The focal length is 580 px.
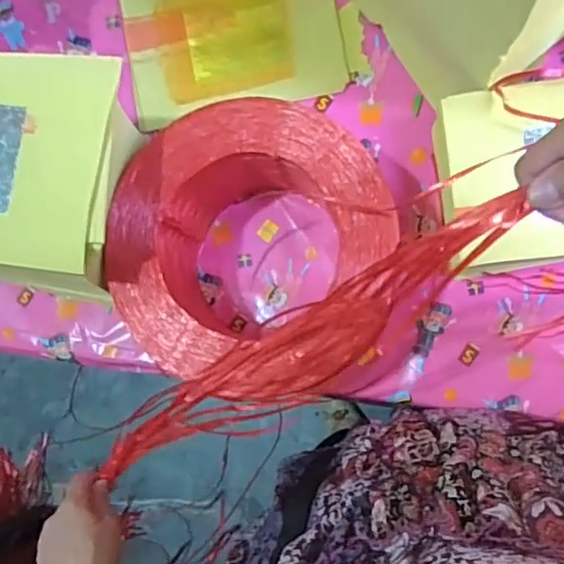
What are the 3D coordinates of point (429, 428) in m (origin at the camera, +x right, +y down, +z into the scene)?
(0.127, 0.125, 0.479)

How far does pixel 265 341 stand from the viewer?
0.497m

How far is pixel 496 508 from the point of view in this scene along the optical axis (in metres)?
0.305

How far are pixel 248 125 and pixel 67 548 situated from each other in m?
0.406

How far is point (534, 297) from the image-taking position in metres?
0.587

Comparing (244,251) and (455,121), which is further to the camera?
(244,251)

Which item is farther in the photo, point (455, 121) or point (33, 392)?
point (33, 392)

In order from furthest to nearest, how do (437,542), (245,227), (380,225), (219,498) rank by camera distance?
(219,498) → (245,227) → (380,225) → (437,542)

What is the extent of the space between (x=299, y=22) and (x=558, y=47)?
27.4 cm

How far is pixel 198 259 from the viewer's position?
65.4 centimetres

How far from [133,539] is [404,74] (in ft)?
3.995

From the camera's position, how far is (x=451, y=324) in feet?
1.964

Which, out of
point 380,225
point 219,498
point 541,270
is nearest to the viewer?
point 380,225

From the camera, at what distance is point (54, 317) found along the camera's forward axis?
0.675m

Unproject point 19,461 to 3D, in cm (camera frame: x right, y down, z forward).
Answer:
(-65.0, 45.1, 145.7)

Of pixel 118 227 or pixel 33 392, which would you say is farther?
pixel 33 392

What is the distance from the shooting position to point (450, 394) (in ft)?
1.942

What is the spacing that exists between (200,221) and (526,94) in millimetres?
333

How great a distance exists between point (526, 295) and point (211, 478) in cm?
99.1

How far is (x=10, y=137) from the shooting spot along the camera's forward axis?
0.511m

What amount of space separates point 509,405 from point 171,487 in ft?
3.344

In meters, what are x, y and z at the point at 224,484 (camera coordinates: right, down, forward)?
(-0.137, 0.485, 1.359)

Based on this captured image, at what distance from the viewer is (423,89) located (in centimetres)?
63.5
